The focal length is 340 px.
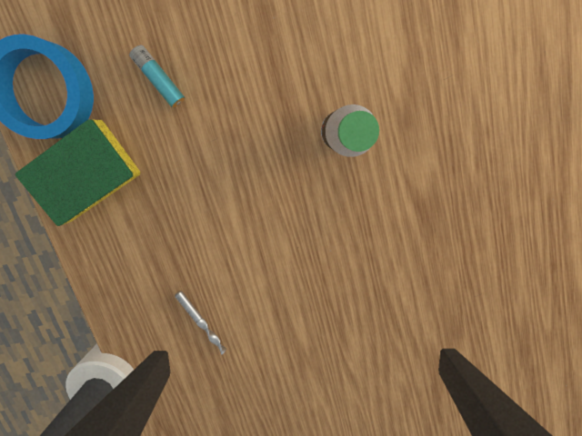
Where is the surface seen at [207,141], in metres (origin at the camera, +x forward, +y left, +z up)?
(0.388, 0.095, 0.087)

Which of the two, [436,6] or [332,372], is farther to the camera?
[332,372]

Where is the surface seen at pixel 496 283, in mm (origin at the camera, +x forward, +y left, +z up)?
(421, -256, -82)

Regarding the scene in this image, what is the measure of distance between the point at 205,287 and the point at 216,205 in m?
0.109

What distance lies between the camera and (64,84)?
0.377 metres

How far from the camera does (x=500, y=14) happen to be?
0.347 m

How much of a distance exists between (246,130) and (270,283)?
0.189m

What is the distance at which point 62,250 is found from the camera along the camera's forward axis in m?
0.427

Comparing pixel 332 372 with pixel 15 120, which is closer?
pixel 15 120

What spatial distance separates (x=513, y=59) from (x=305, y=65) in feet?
0.721

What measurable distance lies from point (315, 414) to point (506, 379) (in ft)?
0.864

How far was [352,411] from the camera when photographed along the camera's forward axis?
0.475 m

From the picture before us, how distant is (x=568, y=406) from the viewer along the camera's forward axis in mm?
463

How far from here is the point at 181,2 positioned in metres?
0.353

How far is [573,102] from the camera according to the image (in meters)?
0.366

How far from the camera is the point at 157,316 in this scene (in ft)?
1.465

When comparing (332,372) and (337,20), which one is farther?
(332,372)
